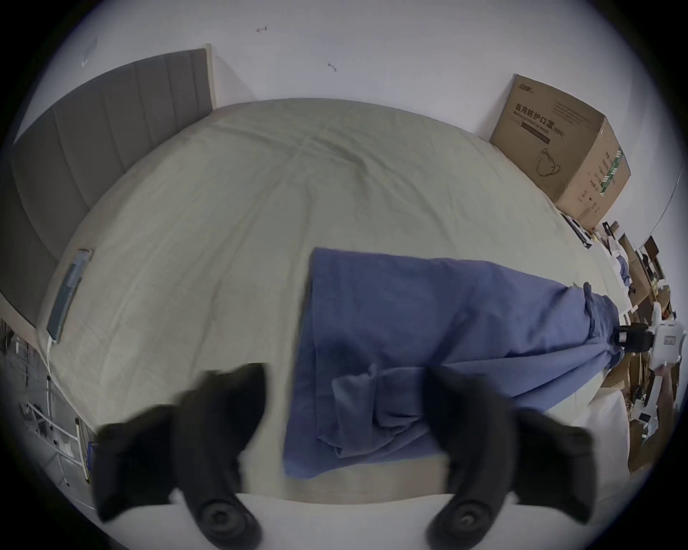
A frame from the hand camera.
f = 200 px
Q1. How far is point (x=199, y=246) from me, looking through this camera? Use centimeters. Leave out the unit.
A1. 17.9

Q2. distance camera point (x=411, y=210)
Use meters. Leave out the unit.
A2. 0.245

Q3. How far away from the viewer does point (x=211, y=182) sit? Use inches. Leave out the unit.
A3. 9.5

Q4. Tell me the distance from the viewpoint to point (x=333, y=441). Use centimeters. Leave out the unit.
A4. 10.0

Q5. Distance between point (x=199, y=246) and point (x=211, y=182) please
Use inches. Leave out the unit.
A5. 5.3

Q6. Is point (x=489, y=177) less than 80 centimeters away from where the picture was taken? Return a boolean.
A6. True

